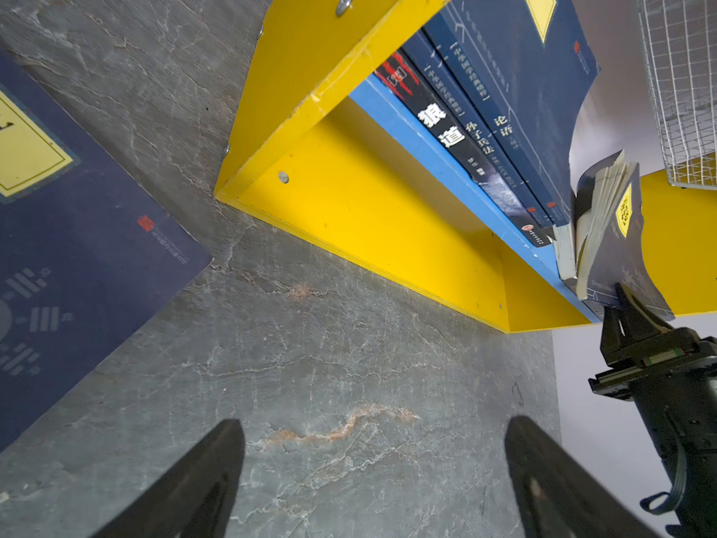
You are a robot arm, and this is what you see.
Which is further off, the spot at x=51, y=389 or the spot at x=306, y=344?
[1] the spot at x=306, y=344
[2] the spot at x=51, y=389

1

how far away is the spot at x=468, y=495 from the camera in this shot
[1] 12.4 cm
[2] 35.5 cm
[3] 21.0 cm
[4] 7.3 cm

2

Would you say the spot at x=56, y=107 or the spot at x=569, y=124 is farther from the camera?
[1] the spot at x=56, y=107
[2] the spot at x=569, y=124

2

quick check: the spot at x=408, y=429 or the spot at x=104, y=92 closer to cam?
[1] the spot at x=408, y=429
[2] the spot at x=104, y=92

2

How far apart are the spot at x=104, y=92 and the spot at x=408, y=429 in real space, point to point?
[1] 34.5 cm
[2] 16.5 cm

1

